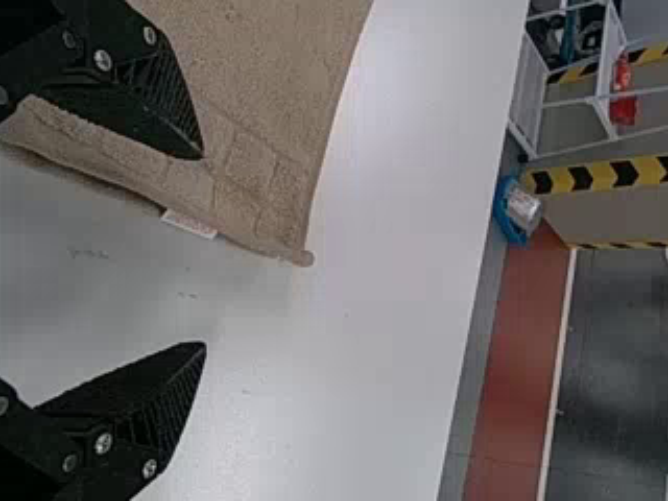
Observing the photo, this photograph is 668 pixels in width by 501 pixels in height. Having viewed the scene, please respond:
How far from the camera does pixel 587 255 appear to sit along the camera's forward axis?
10.138 feet

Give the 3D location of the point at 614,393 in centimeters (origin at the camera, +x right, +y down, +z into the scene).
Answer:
(232.1, 118.6, 353.7)

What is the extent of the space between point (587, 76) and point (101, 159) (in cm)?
258.0

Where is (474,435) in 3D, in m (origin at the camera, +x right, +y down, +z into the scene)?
(0.643, 0.843, 2.012)

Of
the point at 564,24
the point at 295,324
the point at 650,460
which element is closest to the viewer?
the point at 295,324

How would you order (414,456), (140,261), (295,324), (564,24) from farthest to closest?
(564,24) > (414,456) > (295,324) > (140,261)

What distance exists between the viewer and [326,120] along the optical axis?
0.975 ft

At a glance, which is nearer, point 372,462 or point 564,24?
point 372,462

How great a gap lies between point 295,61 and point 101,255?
0.157 m

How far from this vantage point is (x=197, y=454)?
0.247 m

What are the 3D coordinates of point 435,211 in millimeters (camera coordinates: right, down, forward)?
(89, -34, 391)

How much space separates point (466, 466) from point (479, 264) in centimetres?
185.5

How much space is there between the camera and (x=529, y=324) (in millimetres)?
2424

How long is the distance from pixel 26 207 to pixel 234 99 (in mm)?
112

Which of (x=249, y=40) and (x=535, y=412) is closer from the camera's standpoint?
(x=249, y=40)

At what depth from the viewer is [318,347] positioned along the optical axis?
0.304 metres

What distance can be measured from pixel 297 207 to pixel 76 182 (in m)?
0.116

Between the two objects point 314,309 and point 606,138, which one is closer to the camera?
point 314,309

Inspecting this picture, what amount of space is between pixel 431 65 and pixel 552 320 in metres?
2.632

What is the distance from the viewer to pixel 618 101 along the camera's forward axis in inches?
70.83

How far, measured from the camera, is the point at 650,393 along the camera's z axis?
4.384 meters

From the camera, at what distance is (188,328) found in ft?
0.814

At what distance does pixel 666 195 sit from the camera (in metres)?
1.946
